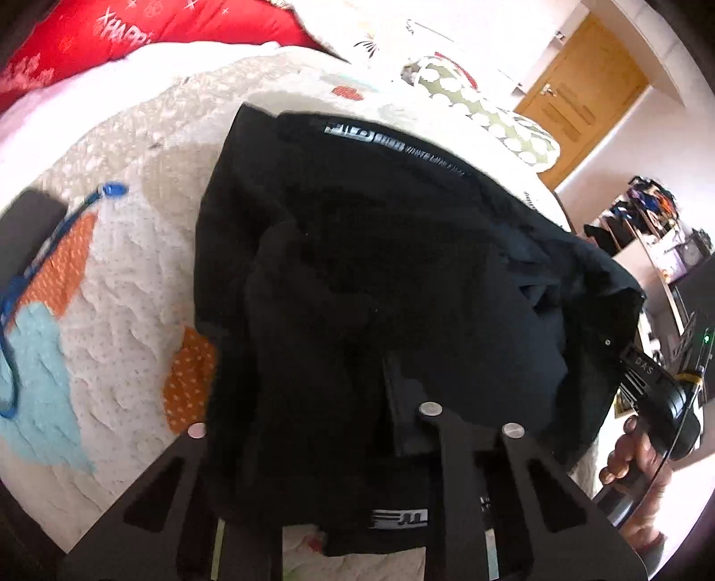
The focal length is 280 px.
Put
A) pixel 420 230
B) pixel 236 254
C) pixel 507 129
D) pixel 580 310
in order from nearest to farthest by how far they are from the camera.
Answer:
pixel 236 254
pixel 420 230
pixel 580 310
pixel 507 129

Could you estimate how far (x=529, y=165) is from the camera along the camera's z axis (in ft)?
1.72

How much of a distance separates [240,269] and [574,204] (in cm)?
312.5

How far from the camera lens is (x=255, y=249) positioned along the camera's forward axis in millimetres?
139

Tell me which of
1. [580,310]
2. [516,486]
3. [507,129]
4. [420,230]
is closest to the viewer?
[516,486]

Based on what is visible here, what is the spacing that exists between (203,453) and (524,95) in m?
2.95

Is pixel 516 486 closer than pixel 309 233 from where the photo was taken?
Yes

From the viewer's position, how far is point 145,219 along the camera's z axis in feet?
0.43

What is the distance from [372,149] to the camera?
0.694 feet

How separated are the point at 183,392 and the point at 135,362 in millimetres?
29

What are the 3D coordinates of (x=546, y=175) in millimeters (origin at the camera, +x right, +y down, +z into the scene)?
(2095, -1276, 2266)

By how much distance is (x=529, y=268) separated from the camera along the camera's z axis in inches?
8.22

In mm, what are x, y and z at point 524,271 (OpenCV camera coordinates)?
(146, -18, 204)

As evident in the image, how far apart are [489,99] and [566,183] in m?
2.76

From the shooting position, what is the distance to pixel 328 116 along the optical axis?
0.699 feet

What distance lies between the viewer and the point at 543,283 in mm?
208

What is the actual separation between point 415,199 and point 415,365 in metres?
0.12

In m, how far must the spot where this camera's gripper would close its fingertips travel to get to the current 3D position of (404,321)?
0.04

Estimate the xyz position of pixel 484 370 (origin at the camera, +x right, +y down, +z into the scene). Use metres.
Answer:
(0.074, 0.044, 0.140)

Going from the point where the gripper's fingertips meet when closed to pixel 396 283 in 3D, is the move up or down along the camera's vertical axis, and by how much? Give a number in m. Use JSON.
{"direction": "up", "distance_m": 0.040}

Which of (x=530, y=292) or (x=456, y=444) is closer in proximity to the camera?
(x=456, y=444)

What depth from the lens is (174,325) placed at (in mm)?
113

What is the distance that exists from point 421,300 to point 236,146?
16.2 centimetres

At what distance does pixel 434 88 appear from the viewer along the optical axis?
464mm

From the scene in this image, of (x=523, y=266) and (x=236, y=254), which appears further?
(x=523, y=266)

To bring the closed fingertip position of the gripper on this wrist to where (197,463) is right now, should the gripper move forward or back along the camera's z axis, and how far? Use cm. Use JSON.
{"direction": "back", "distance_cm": 7.6}

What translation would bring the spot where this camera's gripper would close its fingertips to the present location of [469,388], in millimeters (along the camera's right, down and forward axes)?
(62, 16, 2)
